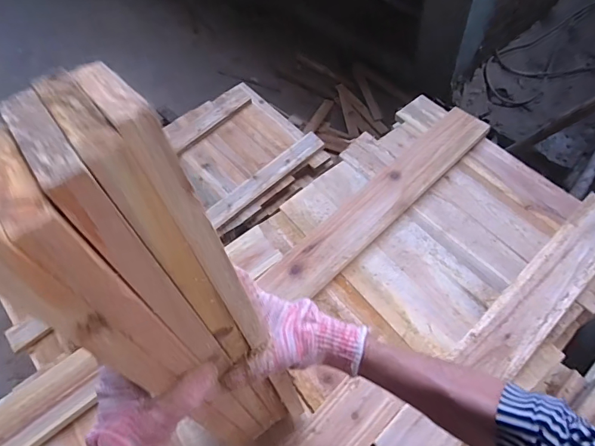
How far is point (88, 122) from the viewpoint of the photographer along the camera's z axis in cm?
20.4

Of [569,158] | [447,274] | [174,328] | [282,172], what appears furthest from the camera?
[569,158]

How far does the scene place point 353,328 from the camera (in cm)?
41.2

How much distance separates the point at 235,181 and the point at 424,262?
79.5cm

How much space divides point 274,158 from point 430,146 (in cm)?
67.9

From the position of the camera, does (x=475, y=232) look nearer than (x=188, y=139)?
Yes

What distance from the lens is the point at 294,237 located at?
28.73 inches

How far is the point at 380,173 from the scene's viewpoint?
767 millimetres

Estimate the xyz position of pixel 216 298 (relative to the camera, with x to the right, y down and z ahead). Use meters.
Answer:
(-0.059, 0.056, 0.310)

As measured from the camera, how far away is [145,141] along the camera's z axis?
0.685ft

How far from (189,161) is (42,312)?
1208 millimetres

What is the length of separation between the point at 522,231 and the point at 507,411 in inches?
17.03

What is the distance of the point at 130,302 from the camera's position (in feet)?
0.813

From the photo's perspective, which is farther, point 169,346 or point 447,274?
point 447,274

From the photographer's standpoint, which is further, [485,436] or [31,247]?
[485,436]

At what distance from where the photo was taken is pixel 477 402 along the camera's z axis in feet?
1.149

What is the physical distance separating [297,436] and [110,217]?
0.458 metres

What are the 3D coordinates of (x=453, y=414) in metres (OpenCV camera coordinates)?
(0.142, 0.173, 0.365)

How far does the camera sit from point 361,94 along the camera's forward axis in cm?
266.7

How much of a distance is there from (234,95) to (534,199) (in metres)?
1.101

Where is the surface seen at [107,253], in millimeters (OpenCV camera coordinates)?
(-99, 16, 222)

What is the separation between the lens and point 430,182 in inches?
29.38

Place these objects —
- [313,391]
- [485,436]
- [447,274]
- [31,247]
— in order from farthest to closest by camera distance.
[447,274], [313,391], [485,436], [31,247]
